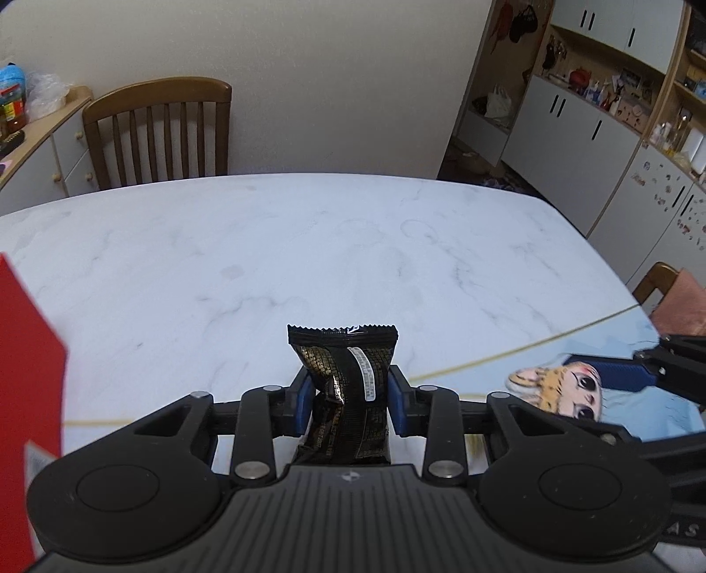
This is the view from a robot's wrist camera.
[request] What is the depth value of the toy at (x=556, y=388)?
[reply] 13.9 centimetres
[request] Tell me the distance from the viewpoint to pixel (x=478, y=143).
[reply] 254.9 centimetres
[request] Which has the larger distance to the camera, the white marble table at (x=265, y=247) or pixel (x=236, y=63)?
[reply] pixel (x=236, y=63)
